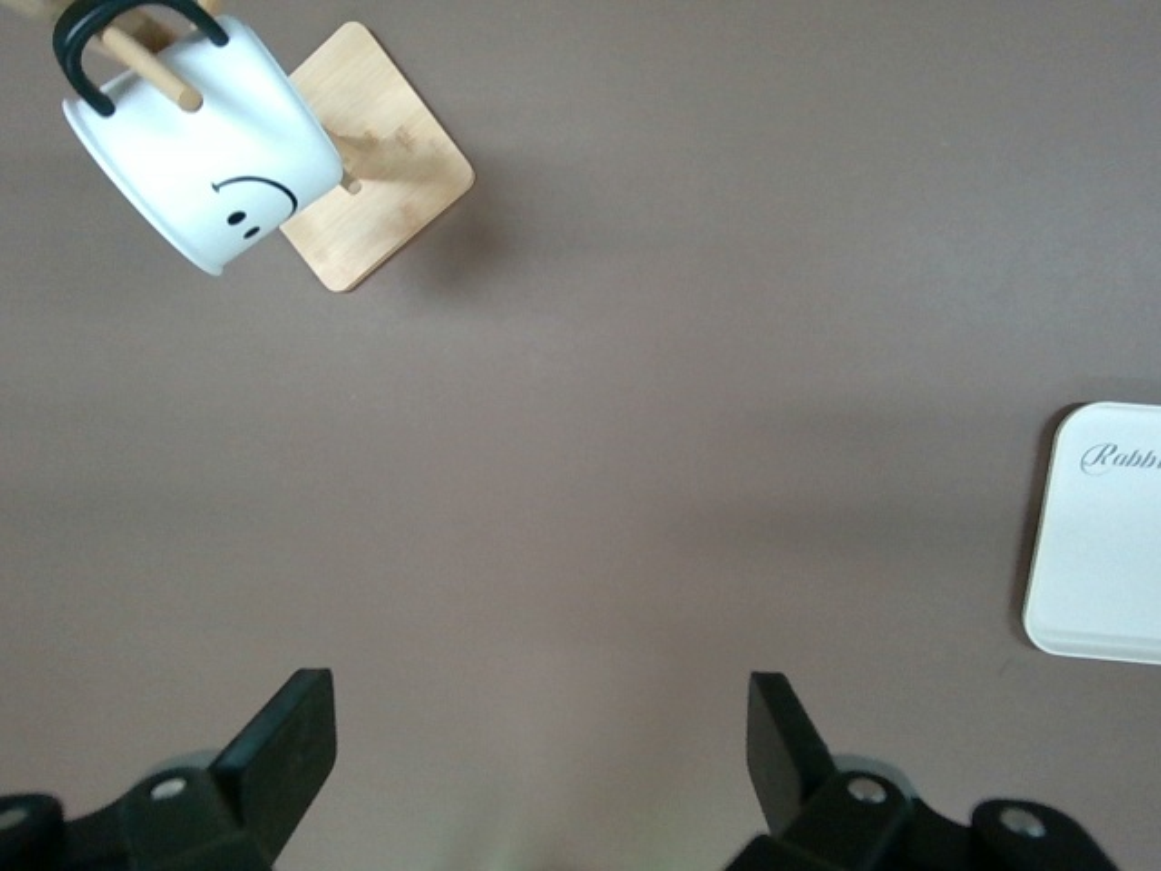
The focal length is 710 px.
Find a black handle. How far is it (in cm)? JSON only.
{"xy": [69, 37], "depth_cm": 27.7}
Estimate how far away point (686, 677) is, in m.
0.643
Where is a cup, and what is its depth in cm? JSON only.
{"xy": [220, 173], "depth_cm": 30.8}
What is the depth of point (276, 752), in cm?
12.2
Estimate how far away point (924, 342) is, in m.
0.580
